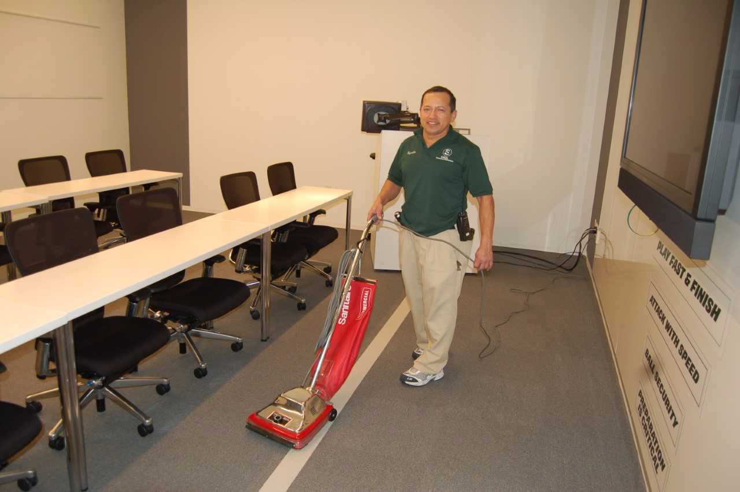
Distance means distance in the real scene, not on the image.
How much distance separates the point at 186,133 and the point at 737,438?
22.6 ft

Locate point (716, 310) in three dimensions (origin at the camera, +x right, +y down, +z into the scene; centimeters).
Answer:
(118, 22, 198)

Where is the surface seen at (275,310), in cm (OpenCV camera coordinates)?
(-69, 47, 423)

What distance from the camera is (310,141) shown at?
6.91 meters

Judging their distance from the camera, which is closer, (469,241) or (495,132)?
(469,241)

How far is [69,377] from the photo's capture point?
6.98 ft

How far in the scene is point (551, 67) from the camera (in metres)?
5.91

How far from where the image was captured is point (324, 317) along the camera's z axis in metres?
4.11

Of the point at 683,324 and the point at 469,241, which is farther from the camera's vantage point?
the point at 469,241

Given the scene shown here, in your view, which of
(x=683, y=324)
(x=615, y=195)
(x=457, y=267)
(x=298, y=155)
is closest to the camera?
(x=683, y=324)

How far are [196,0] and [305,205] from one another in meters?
3.96

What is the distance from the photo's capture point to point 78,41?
6.79m

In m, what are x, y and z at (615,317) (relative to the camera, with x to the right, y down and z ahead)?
(1.57, 0.45, 3.70)

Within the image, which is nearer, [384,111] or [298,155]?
[384,111]

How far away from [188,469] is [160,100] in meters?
5.98

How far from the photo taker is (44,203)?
163 inches

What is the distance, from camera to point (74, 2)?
665 cm

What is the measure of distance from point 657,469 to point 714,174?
4.30ft

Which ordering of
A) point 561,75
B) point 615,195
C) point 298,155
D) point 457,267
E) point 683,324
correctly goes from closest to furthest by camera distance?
1. point 683,324
2. point 457,267
3. point 615,195
4. point 561,75
5. point 298,155

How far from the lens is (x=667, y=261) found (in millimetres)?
2664

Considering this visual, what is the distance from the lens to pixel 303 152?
6.96 metres

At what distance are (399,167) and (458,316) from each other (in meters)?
1.46

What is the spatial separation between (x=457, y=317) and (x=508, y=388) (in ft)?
3.47
